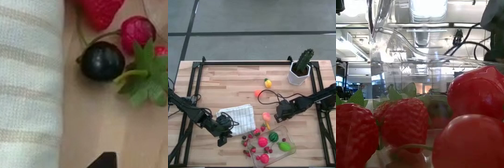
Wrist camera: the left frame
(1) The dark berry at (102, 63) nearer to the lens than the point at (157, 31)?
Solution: yep
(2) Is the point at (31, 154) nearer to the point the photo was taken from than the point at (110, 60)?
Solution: yep
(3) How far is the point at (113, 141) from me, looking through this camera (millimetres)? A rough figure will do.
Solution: 209
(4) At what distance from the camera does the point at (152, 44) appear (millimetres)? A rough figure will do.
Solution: 209
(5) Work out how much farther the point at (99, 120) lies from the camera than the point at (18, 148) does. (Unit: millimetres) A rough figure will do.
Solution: 43
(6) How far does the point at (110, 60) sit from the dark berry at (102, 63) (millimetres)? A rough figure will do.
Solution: 5
